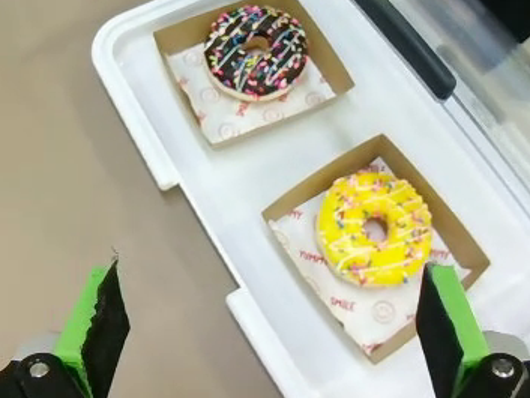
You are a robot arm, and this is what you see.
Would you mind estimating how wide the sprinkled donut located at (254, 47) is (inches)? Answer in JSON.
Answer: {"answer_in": 3.6}
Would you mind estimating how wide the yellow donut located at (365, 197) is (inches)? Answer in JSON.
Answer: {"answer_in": 3.5}
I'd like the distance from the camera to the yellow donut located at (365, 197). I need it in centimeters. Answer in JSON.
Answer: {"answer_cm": 41.7}
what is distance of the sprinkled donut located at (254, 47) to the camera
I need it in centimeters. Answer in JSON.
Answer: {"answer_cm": 48.9}
